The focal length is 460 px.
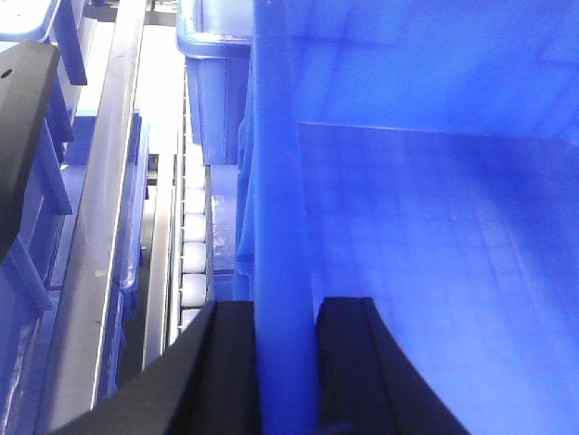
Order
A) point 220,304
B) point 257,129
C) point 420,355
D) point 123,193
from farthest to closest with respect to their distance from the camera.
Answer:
point 123,193
point 420,355
point 257,129
point 220,304

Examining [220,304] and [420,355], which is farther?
[420,355]

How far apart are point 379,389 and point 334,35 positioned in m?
0.260

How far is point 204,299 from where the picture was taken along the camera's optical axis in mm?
458

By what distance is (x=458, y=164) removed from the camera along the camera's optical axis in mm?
367

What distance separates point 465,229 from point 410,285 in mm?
71

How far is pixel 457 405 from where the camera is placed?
267 millimetres

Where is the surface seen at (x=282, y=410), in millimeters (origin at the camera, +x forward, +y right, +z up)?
(88, -1, -36)

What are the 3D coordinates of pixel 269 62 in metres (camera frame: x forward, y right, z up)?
(0.177, -0.008, 0.061)

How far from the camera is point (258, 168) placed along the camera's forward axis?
0.139 metres

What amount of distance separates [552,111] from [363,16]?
18.9 cm

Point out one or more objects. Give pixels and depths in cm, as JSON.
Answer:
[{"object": "roller track", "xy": [191, 254], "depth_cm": 48.4}, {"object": "blue bin", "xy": [440, 234], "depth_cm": 33.4}, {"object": "metal rail", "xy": [110, 178], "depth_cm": 43.8}]

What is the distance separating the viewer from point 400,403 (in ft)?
0.249

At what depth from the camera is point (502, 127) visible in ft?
1.217

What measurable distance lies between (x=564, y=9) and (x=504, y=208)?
14.1 centimetres

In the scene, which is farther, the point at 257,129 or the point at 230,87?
the point at 230,87

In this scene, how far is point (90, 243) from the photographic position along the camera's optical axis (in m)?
0.389

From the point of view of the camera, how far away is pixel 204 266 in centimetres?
46.5
